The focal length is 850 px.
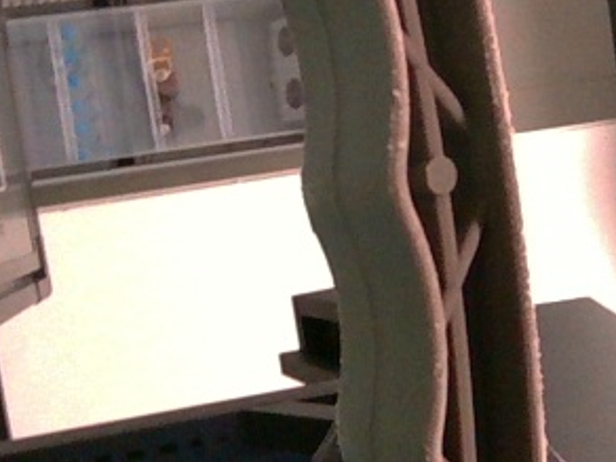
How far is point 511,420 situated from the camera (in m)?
0.07

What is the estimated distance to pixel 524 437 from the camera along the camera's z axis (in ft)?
0.23

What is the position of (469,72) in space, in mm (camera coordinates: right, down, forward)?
(14, -13, 70)

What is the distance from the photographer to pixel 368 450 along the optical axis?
0.226 ft

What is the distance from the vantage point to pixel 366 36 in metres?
0.07

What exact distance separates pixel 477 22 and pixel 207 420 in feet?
1.99

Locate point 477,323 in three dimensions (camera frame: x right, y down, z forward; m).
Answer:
(0.014, 0.008, 0.071)

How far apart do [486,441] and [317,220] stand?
0.077 feet

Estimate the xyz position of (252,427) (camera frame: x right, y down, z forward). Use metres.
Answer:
(-0.042, 0.150, 0.643)

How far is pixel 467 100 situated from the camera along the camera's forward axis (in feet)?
0.23

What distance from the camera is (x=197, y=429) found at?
0.65 meters

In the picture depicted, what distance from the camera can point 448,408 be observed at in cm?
6.9

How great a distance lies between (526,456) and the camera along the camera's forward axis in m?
0.07

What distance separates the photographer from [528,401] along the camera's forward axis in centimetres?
6.9
